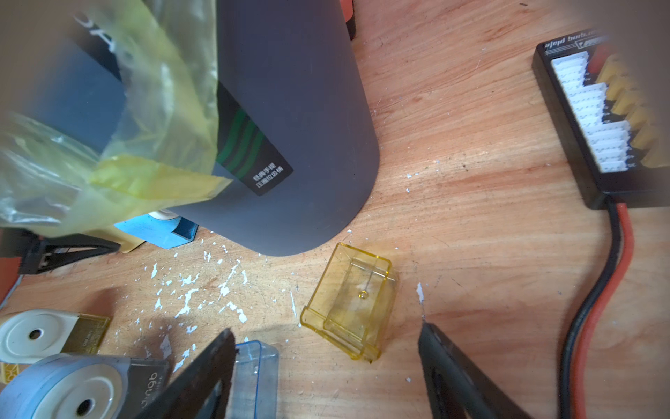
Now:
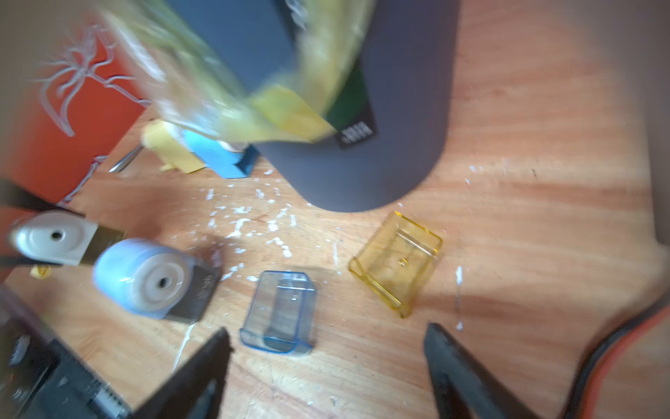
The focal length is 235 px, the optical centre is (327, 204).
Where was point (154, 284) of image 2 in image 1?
[70, 414]
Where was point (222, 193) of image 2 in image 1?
[166, 266]
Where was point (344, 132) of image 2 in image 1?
[256, 178]
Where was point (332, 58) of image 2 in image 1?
[191, 109]
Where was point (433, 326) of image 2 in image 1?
on the gripper
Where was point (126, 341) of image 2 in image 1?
out of view
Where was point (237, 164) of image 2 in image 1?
[175, 231]
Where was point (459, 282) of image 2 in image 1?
[421, 301]
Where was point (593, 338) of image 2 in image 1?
[561, 326]
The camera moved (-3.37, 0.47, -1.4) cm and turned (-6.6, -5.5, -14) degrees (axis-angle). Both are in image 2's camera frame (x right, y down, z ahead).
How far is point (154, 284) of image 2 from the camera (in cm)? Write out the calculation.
Same point in image 1: (70, 414)
Lens distortion: small, but non-square pixels can throw off triangulation
Depth by eye ≈ 20.3 cm
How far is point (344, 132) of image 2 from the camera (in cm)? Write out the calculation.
Same point in image 1: (256, 178)
Lens distortion: small
Without the rotation = (256, 178) rotated by (6.6, 5.5, 14) degrees = (290, 137)
Disparity in x = 290 - 344 = -54 px
Pixels from centre = 290 - 327 = -37 px
Depth = (focal length × move right - pixels from centre × move ahead) / disparity = (235 × (-3.37) - (-37) × (-1.4)) / (-54) = (-791.95 - 51.8) / (-54) = -843.75 / (-54) = 15.6 cm
